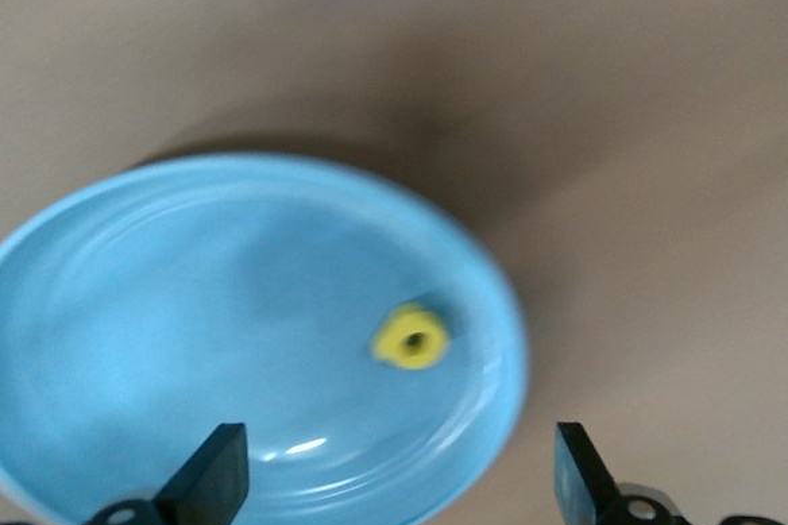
Q: Where along the depth axis is the blue round plate at 203,298, counting from the camera? Roughly is fine.
A: About 0.19 m
Q: left/right distance from the fingertips to the blue round plate at 203,298
Roughly is fine.
A: Left by 0.08 m
Q: Given the wrist camera frame, should the end effector be moved up or down to point directly at the blue round plate at 203,298?
A: Up
